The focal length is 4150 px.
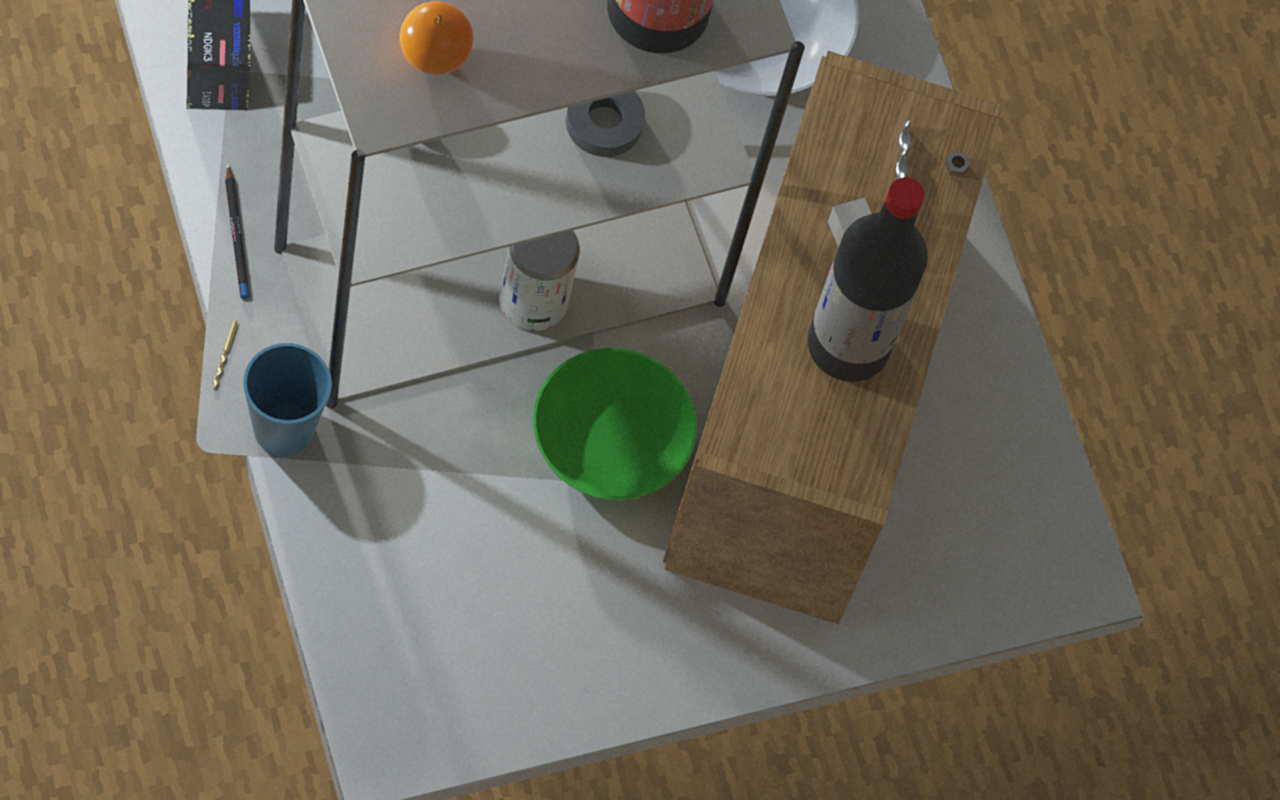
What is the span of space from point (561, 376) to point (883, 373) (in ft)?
1.157

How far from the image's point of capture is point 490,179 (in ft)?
12.206

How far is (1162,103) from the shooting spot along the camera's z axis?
4.993 meters

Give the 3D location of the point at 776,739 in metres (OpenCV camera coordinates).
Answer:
(0.152, 0.377, 4.614)

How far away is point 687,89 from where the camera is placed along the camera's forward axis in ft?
12.399

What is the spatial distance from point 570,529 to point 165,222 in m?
1.078

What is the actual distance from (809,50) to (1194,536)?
961 millimetres

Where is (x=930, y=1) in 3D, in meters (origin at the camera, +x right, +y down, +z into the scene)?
(0.351, -0.481, 5.014)

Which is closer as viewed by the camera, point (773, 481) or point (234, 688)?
point (773, 481)

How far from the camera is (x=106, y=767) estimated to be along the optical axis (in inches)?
177.75

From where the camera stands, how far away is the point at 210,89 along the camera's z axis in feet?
13.020

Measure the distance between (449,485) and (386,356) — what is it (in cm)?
14.1

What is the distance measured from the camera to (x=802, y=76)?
4.075 m

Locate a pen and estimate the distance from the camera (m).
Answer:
[236, 235], 3.947 m

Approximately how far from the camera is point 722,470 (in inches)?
143.38

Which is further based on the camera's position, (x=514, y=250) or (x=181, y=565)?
(x=181, y=565)

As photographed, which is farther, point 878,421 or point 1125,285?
point 1125,285

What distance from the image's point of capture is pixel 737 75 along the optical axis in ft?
13.379
